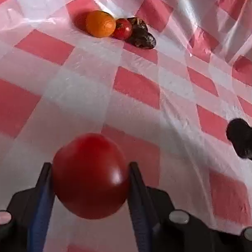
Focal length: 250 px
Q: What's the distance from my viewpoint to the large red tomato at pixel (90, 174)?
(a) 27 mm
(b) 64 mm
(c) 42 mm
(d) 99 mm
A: (d) 99 mm
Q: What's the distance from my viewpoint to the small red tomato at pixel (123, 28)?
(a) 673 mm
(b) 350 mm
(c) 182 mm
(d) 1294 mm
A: (b) 350 mm
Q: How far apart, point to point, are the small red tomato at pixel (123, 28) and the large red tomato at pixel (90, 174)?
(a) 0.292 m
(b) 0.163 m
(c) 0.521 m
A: (a) 0.292 m
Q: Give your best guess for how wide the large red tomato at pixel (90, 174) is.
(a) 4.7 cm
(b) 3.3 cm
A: (b) 3.3 cm
